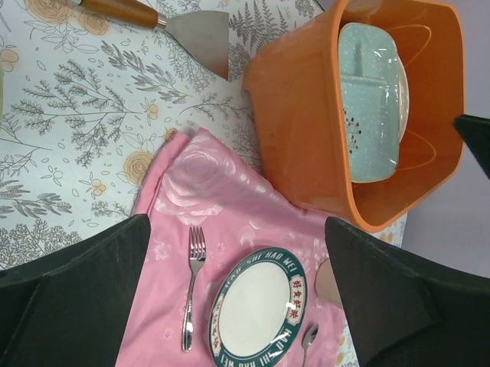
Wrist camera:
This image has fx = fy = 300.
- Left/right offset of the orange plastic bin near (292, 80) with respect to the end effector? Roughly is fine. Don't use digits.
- sixty millimetres right
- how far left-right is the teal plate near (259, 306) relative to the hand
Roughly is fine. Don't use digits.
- thirty-three millimetres right
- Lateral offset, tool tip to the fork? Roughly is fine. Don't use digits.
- fifty-five millimetres left
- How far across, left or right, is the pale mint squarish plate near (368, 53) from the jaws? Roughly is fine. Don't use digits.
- one hundred eighty-six millimetres right
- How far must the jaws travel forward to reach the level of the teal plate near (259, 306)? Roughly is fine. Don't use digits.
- seventy-four millimetres
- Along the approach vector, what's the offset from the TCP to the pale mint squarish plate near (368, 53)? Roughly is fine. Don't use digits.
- three hundred forty-one millimetres
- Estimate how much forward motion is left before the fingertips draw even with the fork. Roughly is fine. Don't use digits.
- one hundred twenty-one millimetres
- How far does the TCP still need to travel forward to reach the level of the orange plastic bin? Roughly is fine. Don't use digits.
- two hundred thirty millimetres
